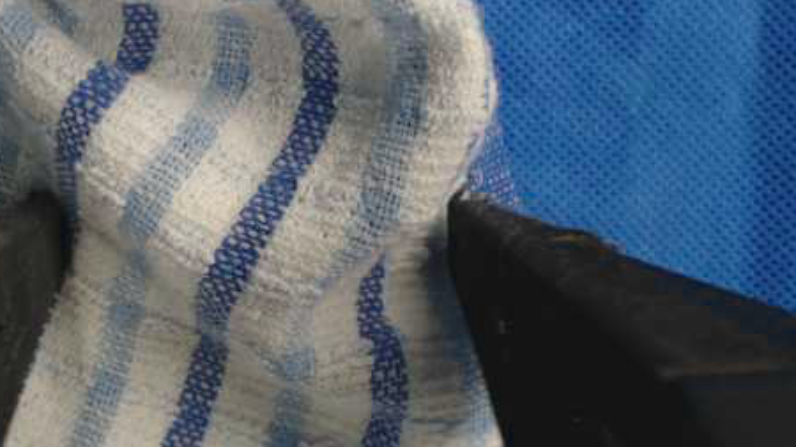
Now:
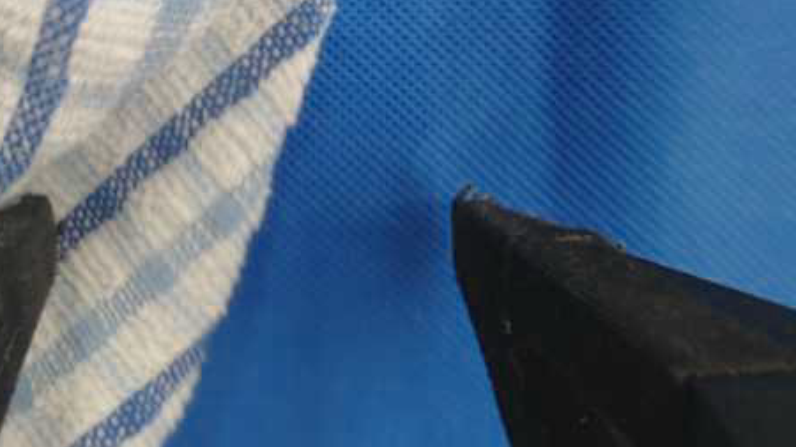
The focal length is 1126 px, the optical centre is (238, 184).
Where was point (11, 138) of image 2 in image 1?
moved
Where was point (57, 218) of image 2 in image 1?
moved
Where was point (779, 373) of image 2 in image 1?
on the gripper
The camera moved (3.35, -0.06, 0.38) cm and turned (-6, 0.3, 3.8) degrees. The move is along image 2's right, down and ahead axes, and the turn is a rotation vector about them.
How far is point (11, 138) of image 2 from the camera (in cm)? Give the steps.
Match in image 1: it moved, so can't triangulate
Depth by eye ≈ 14.8 cm
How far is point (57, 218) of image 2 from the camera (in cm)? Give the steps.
Match in image 1: it moved, so can't triangulate
Depth by eye ≈ 16.5 cm
